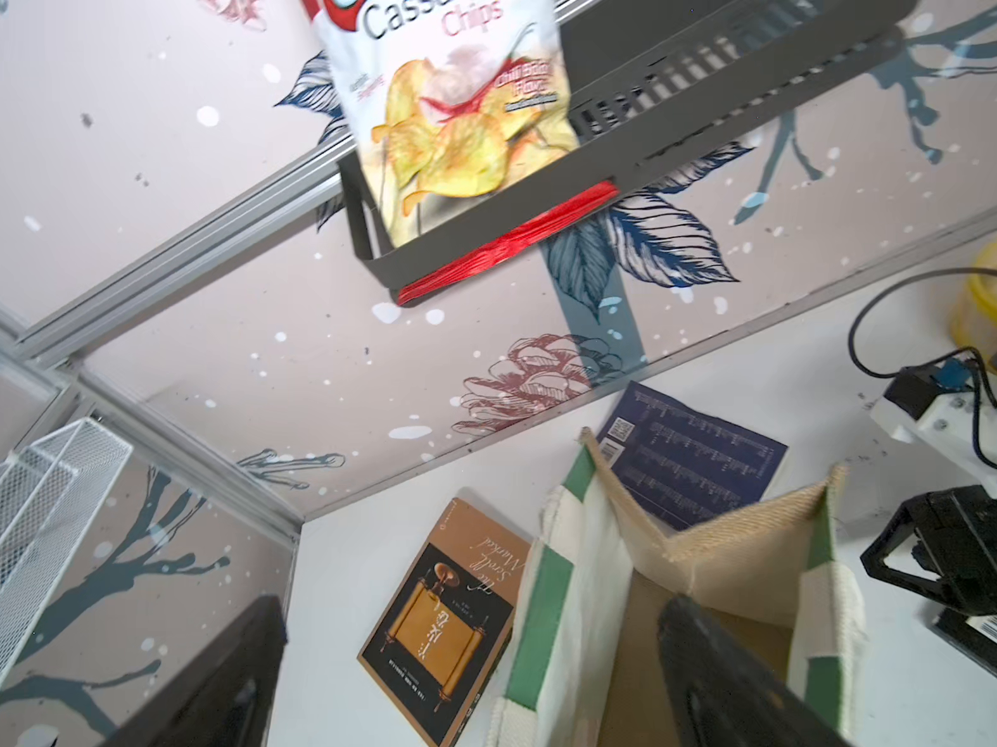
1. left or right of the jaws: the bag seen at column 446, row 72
left
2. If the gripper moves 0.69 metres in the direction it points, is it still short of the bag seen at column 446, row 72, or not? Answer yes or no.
no
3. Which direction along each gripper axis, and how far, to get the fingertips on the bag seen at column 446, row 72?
left: 0.014 metres, up: 0.127 metres, forward: 0.284 metres
